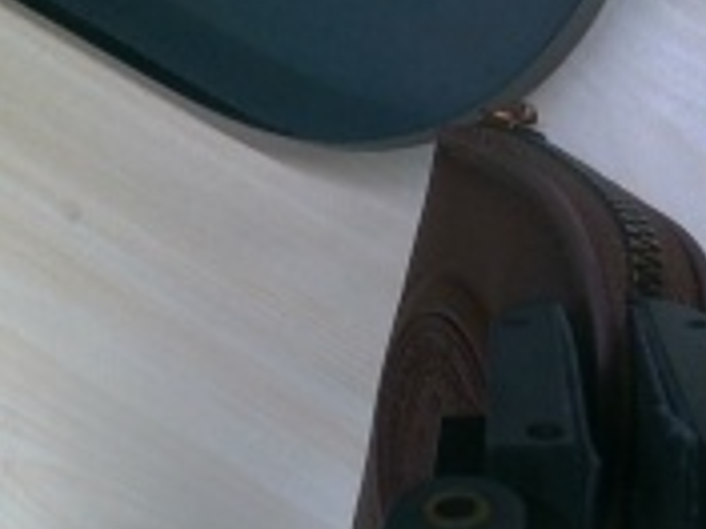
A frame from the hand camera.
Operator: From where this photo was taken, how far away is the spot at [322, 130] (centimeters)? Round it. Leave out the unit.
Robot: 26
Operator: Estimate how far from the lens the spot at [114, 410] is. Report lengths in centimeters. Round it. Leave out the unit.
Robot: 28
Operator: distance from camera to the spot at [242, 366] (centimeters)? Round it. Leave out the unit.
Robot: 27
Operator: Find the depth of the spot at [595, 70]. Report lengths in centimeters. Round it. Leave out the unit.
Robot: 24
